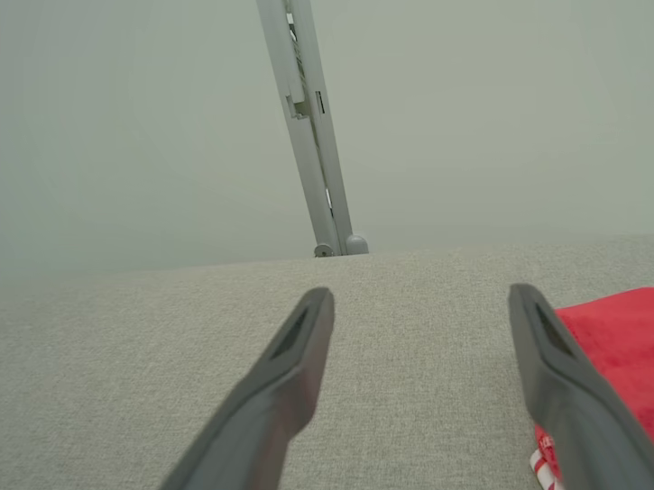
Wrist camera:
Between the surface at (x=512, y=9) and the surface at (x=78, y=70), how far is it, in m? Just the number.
0.685
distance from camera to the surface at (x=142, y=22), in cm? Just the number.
73.4
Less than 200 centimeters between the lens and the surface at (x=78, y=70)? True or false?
true
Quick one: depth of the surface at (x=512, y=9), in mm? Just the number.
609
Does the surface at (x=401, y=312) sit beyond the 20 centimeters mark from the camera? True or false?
true
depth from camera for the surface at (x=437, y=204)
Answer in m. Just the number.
0.770
